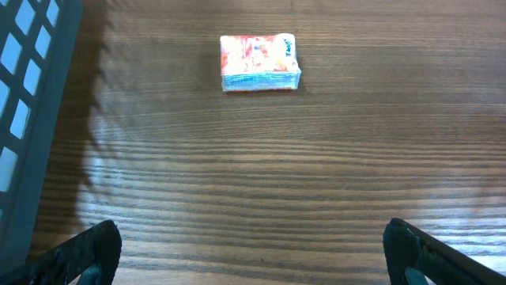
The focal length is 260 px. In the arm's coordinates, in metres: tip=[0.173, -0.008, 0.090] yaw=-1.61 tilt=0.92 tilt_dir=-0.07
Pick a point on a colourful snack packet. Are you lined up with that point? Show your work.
Colourful snack packet: at (258, 59)
Spot straight below the gripper: (246, 252)
Error right in the image ~ 0.007 m
Error up in the image ~ 0.162 m
Image right, in the arm's axes = (cos(yaw), sin(yaw)) = (cos(-1.61), sin(-1.61)) = (-0.039, -0.999)
Image up, in the arm's axes = (-sin(yaw), cos(yaw)) = (0.999, -0.039)
Move = error right * image right + error up * image up = 0.007 * (-0.039, -0.999) + 0.162 * (0.999, -0.039) = (0.162, -0.013) m
New position = tip + move = (0.173, -0.008) + (0.162, -0.013) = (0.335, -0.021) m
Distance to move = sqrt(0.162**2 + (-0.013)**2) = 0.163 m
Lined up (within 0.02 m)? 0.163 >= 0.02, so no
